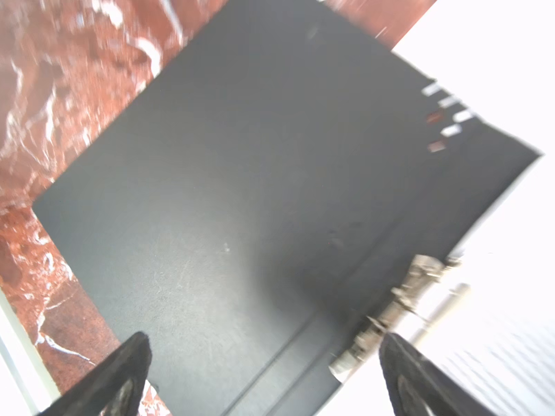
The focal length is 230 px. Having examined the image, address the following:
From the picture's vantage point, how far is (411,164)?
0.182m

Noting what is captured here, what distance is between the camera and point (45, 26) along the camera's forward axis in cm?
23.5

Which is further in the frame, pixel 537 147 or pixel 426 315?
pixel 537 147

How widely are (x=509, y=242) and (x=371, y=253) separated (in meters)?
0.086

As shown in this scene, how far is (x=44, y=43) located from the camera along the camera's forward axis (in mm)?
231

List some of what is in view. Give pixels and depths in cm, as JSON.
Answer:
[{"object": "metal clip", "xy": [403, 302], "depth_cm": 15.9}]

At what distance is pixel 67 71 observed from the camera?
8.78 inches

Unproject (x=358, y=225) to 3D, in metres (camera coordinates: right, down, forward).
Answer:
(0.059, 0.013, 0.177)

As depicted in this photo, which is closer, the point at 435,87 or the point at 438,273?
the point at 438,273

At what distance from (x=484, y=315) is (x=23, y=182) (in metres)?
0.384

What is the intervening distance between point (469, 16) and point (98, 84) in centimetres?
32.9

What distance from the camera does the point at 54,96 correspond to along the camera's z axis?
0.219m

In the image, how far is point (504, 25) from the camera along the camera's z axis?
198 millimetres

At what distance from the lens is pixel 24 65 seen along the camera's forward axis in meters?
0.229

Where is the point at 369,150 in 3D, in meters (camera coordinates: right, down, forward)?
(0.070, -0.041, 0.186)

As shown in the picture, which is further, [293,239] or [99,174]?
[99,174]

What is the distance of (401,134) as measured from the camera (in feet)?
0.612

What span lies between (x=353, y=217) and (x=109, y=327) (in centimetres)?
20.7
